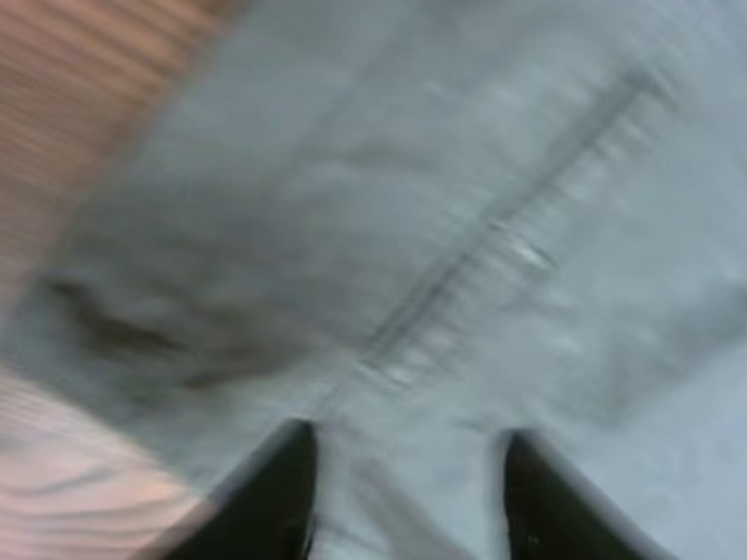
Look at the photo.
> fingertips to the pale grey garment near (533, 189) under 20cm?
Yep
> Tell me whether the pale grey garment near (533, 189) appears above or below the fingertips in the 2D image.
Above
